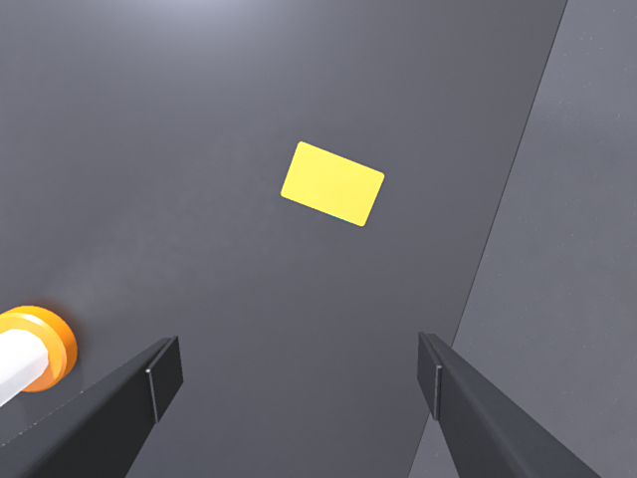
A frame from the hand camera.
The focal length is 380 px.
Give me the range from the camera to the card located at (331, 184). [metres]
0.357 metres
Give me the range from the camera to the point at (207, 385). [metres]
0.410 metres
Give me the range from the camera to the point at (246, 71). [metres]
0.337 metres
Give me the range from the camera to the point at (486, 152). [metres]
0.347 metres
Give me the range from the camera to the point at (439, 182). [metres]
0.355 metres
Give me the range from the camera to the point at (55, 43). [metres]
0.336 metres
